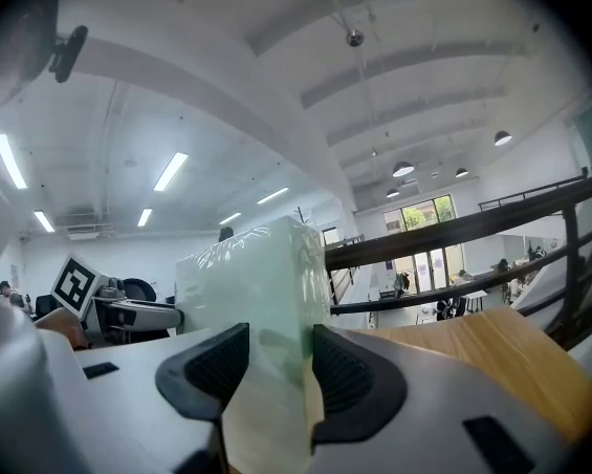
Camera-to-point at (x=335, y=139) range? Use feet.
~13.4 feet
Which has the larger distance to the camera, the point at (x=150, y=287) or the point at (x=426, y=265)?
The point at (x=426, y=265)
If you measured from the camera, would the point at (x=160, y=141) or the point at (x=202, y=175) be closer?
The point at (x=160, y=141)
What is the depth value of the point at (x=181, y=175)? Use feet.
~11.7 feet
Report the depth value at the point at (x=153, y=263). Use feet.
~14.2 feet
